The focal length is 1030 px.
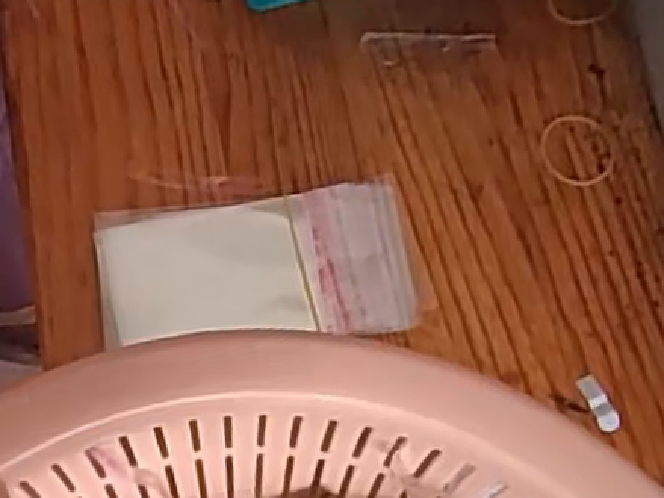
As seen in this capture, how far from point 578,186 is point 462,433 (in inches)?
6.98

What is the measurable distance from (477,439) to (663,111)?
21.6 cm

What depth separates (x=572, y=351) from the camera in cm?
40.6

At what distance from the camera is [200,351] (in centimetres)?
27.5

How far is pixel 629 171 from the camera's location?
43.1 cm

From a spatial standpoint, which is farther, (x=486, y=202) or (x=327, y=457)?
(x=486, y=202)

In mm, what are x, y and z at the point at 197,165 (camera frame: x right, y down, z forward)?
(-55, -34, 416)

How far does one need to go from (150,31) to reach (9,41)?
0.059m

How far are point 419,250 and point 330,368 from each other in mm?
145

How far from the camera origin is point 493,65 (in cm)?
44.1

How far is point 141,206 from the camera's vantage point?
0.406 meters

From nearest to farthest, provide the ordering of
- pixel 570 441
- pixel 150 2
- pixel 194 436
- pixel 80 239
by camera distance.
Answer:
pixel 570 441 < pixel 194 436 < pixel 80 239 < pixel 150 2

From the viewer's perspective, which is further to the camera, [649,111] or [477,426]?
[649,111]

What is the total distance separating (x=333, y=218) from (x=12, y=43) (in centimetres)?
15.5

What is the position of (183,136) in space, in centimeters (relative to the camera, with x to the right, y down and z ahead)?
(-6.1, -4.6, 42.2)

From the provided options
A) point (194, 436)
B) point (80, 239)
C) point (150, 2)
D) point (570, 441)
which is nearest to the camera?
point (570, 441)

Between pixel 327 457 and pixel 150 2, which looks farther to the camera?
pixel 150 2

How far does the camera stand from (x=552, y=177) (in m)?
0.428

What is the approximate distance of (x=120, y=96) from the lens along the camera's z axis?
0.425 metres

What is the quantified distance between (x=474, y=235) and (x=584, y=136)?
65 millimetres

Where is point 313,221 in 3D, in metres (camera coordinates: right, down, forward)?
(-0.007, -0.011, 0.408)

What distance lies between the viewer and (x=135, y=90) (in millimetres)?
427

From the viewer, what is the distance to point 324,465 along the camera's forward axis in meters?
0.320
